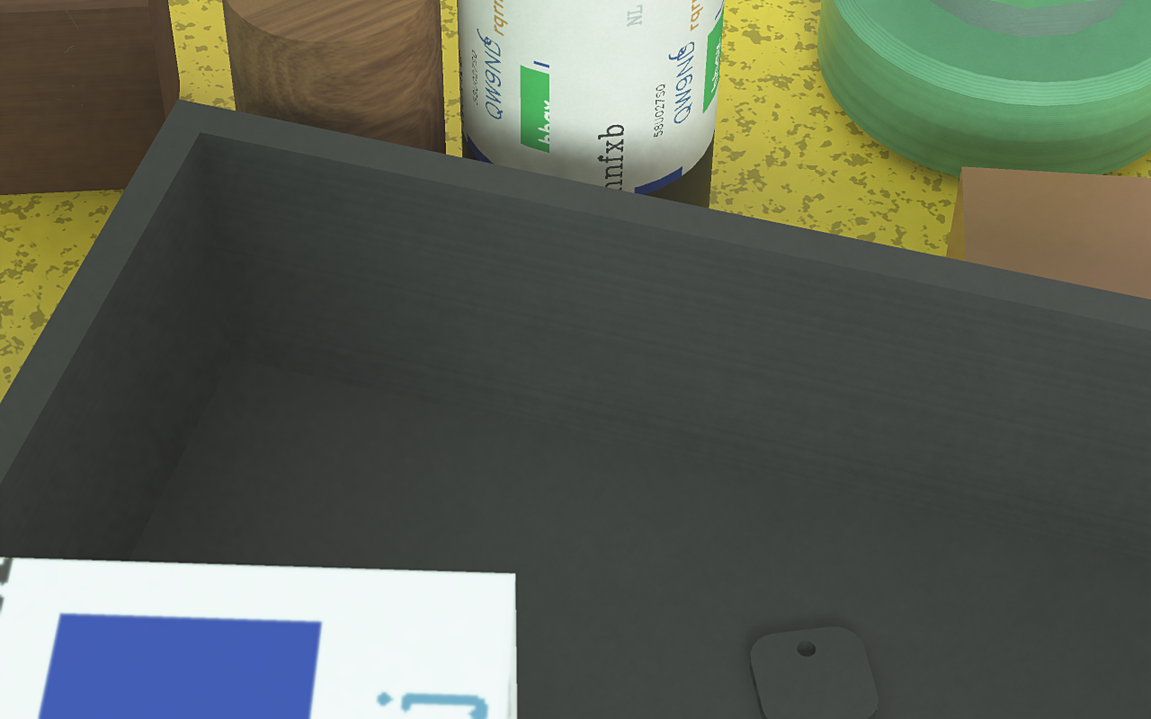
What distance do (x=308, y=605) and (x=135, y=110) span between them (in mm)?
362

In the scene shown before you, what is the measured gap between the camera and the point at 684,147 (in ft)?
1.829

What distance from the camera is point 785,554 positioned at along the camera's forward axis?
0.538 metres

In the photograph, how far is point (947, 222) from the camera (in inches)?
24.06

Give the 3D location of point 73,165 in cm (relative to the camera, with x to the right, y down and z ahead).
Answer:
(-12.4, -4.8, 60.7)

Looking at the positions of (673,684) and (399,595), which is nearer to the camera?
(399,595)

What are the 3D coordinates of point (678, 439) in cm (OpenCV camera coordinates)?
(2.3, 1.8, 55.0)

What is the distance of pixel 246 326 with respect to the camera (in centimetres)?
56.4

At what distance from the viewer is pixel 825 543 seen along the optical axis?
54.0cm

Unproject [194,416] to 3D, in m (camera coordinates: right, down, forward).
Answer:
(-0.087, 0.013, 0.557)

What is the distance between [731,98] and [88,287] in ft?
0.694

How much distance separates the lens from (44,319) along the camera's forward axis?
586mm

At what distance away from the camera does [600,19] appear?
20.35 inches

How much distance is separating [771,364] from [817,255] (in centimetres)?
3.5

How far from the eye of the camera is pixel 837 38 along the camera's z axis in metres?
0.623

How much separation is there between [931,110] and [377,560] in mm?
182

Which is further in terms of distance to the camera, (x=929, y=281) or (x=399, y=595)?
(x=929, y=281)

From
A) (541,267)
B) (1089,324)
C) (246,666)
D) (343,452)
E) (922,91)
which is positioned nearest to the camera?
(246,666)

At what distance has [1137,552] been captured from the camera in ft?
1.755

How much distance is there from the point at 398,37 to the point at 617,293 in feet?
0.242

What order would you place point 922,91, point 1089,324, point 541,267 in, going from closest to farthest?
point 1089,324
point 541,267
point 922,91

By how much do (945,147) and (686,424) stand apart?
116mm

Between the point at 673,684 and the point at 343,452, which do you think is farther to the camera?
the point at 343,452
